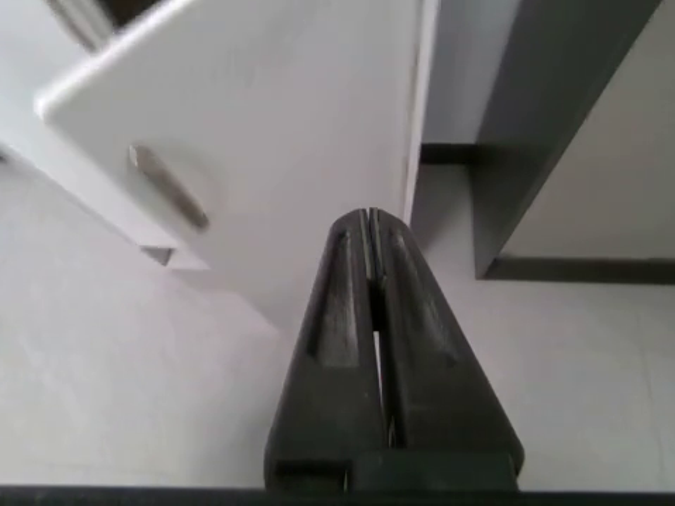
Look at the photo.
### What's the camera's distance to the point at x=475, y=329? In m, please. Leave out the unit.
0.935

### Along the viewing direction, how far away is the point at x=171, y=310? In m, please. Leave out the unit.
1.016

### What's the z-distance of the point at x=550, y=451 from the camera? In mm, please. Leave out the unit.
847

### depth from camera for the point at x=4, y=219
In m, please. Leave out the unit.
1.161

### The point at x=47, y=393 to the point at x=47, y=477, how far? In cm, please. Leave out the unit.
16.8

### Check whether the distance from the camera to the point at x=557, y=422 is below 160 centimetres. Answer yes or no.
yes

